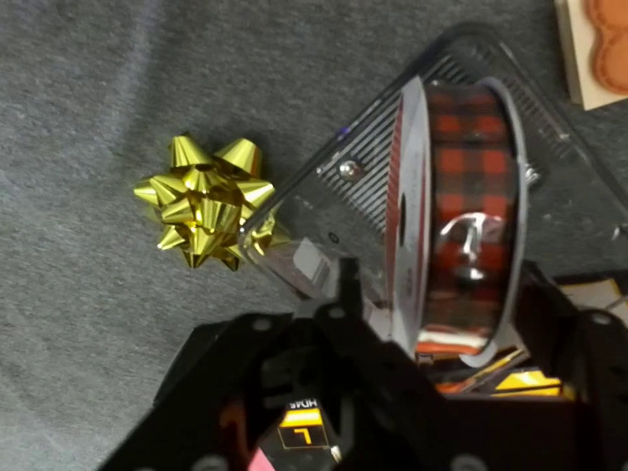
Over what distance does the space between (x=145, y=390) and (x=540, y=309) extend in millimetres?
258

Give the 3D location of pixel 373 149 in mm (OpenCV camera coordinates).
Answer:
(26, -37, 207)

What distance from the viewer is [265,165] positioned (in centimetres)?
22.5

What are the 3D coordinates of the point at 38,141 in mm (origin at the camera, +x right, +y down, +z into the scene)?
(-130, -45, 240)

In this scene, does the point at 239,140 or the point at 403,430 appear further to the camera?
the point at 239,140

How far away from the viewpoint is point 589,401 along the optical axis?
0.083 meters

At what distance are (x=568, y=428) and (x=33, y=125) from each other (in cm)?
24.9

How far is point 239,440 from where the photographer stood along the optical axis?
3.66 inches

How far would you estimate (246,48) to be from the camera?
0.664 feet

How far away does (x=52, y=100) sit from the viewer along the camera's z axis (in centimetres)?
22.9

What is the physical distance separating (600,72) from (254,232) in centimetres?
15.1

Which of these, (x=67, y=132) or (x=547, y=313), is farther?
(x=67, y=132)

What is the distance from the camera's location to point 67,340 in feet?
0.992

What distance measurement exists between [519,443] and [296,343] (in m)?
0.056

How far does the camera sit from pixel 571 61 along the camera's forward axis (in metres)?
0.171

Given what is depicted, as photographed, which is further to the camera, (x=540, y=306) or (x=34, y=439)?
(x=34, y=439)

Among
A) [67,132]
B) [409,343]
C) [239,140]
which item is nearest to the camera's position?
[409,343]

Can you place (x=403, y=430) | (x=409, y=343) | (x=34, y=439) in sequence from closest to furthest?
(x=403, y=430)
(x=409, y=343)
(x=34, y=439)

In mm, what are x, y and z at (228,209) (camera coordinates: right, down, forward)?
(-37, -12, 213)

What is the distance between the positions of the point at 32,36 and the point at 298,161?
124 mm

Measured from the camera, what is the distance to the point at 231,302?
0.883 ft

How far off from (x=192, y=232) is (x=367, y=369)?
0.148 m

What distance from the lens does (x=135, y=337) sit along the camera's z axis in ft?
0.960
